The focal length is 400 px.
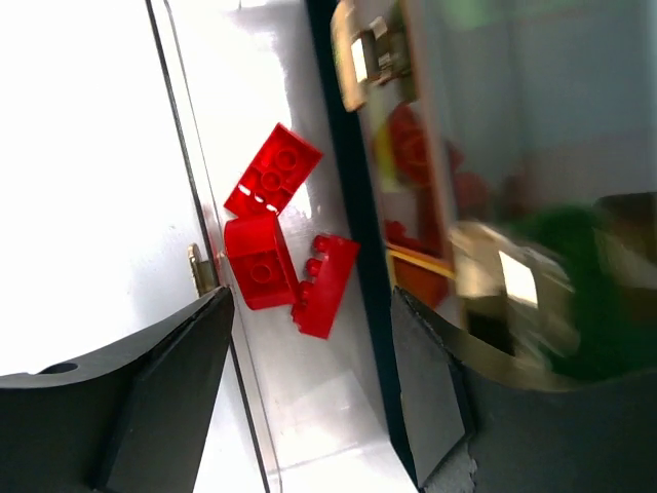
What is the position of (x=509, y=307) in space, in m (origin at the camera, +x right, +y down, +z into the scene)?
(0.043, 0.013, 0.094)

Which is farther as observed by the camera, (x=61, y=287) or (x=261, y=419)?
(x=261, y=419)

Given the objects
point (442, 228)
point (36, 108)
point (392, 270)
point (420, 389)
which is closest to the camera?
point (420, 389)

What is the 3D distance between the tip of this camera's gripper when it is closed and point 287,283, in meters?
0.101

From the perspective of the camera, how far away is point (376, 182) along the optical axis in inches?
7.79

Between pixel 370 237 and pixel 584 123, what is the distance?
8.33 inches

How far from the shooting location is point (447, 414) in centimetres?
8.2

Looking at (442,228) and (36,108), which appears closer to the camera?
(442,228)

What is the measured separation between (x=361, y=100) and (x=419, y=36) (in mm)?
35

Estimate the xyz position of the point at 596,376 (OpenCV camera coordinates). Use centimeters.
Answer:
(5.7, 2.6, 8.5)

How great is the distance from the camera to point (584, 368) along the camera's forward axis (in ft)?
0.286

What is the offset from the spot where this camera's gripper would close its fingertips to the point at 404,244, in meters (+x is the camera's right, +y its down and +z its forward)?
(0.040, -0.020, 0.031)

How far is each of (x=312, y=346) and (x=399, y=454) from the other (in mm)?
109

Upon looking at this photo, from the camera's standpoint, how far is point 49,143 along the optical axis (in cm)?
24.4

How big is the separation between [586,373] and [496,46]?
78 mm

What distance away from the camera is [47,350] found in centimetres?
25.7

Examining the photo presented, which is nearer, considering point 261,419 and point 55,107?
point 55,107

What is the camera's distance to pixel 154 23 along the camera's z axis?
0.247 meters

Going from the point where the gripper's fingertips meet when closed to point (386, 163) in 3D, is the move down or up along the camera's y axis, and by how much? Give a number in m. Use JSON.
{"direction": "up", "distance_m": 0.056}

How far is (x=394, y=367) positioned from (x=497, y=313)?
0.212m

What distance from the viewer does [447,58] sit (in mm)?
115

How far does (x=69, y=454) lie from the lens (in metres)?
0.059

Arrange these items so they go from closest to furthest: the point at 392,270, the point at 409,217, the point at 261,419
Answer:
the point at 409,217 < the point at 392,270 < the point at 261,419

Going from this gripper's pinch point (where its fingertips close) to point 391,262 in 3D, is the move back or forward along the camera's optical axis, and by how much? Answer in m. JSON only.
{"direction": "forward", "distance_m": 0.057}

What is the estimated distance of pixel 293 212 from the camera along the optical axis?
0.275m

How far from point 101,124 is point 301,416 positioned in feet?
0.781

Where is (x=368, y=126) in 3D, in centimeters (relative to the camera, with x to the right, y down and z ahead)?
(1.8, -5.9, 18.8)
